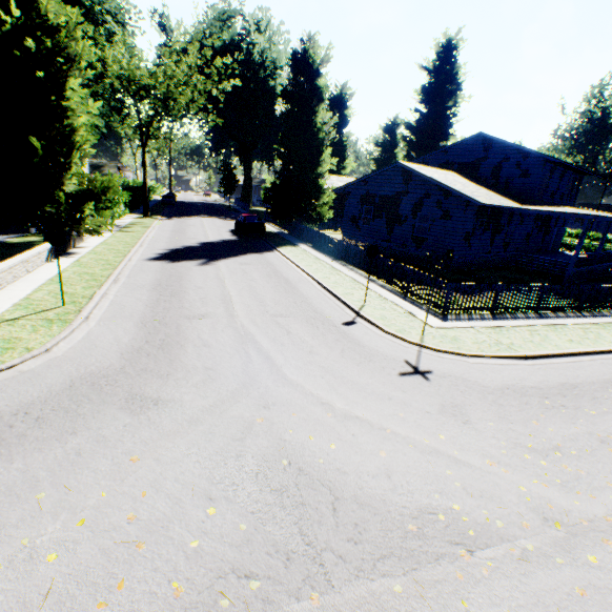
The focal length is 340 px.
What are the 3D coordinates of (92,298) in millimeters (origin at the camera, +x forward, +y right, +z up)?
(10839, -7075, 269)

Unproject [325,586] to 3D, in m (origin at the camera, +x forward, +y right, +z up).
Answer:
(3.75, 0.20, -3.07)

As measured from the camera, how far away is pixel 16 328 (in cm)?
829

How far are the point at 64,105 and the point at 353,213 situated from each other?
782 inches

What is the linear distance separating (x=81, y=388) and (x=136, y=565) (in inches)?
156

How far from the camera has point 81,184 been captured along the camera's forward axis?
17056mm

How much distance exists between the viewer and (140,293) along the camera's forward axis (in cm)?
1205

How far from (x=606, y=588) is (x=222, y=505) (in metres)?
4.69

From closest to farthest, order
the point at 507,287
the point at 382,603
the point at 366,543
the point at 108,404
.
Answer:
the point at 382,603, the point at 366,543, the point at 108,404, the point at 507,287

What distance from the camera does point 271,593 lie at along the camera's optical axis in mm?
3608

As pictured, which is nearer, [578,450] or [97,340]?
[578,450]

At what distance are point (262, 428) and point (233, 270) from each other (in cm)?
1175

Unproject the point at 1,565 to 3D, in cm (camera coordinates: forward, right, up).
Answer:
(350, -324, -275)

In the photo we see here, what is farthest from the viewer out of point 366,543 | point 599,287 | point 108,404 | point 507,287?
point 599,287

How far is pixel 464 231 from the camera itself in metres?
21.8

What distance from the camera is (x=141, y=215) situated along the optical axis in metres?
35.2

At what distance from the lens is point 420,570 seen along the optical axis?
404 cm

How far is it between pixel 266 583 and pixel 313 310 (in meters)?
9.11

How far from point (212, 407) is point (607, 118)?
350 feet

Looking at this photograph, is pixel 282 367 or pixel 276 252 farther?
pixel 276 252

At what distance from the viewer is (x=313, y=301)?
43.9 feet

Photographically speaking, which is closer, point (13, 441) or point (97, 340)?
point (13, 441)

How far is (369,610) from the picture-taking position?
3.59 m
